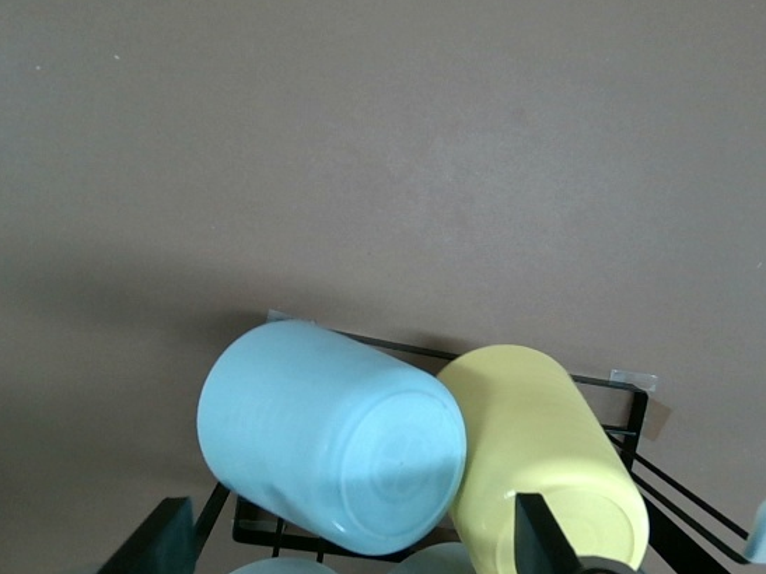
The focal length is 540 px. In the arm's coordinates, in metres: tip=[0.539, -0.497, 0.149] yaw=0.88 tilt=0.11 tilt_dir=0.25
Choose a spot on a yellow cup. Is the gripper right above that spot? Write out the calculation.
Yellow cup: at (541, 469)
Where the gripper would land: (356, 505)
Offset right in the picture ~ 0.057 m
Offset up in the picture ~ 0.008 m
Picture right, in the arm's axes = (cos(yaw), sin(yaw)) = (cos(0.88), sin(0.88)) = (0.637, 0.771)
Picture up, in the arm's axes = (-sin(yaw), cos(yaw)) = (-0.771, 0.637)
Move = offset right * picture right + offset up * picture up = 0.057 * (0.637, 0.771) + 0.008 * (-0.771, 0.637) = (0.030, 0.049) m
Target = tip + move = (0.539, -0.497) + (0.030, 0.049) = (0.569, -0.448) m
Length of the move = sqrt(0.030**2 + 0.049**2) = 0.057 m
Lined up (within 0.02 m)? 0.057 >= 0.02, so no
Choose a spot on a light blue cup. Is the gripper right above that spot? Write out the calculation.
Light blue cup: at (332, 436)
Where the gripper would land: (356, 505)
Offset right in the picture ~ -0.007 m
Offset up in the picture ~ 0.023 m
Picture right, in the arm's axes = (cos(yaw), sin(yaw)) = (cos(0.88), sin(0.88)) = (0.637, 0.771)
Picture up, in the arm's axes = (-sin(yaw), cos(yaw)) = (-0.771, 0.637)
Move = offset right * picture right + offset up * picture up = -0.007 * (0.637, 0.771) + 0.023 * (-0.771, 0.637) = (-0.022, 0.009) m
Target = tip + move = (0.539, -0.497) + (-0.022, 0.009) = (0.517, -0.488) m
Length of the move = sqrt((-0.022)**2 + 0.009**2) = 0.024 m
Lined up (within 0.02 m)? 0.024 >= 0.02, so no
